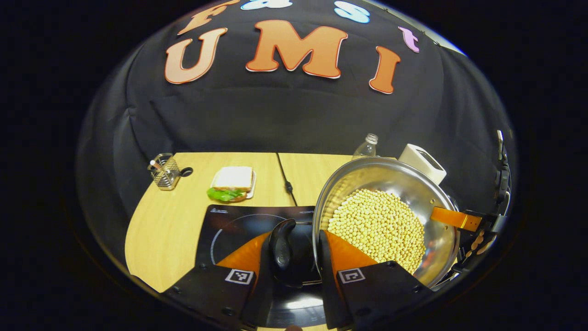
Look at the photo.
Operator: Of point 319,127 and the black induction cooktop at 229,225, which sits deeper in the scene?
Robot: Point 319,127
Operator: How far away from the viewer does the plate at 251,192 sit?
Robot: 39.8 cm
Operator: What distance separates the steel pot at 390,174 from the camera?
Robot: 21.4 cm
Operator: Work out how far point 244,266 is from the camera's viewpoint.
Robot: 7.2 cm
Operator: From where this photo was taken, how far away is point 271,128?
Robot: 61.0 cm
